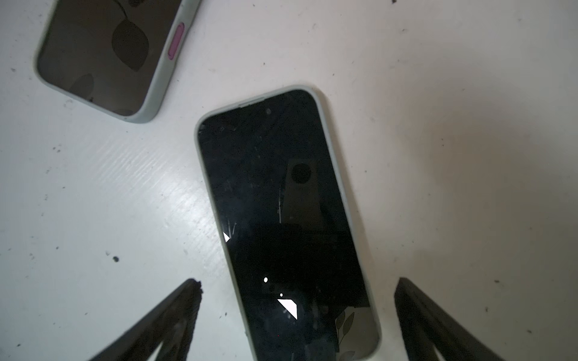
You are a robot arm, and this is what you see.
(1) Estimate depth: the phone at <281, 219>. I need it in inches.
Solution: 4.6 in.
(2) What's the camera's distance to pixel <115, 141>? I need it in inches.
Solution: 4.9 in.
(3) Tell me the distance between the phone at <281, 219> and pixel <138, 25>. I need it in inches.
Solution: 5.2 in.
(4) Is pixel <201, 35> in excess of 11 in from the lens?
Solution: No.
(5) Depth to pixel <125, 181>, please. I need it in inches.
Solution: 4.9 in.
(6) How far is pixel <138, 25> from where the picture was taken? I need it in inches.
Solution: 4.6 in.
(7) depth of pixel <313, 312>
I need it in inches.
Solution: 4.5 in.
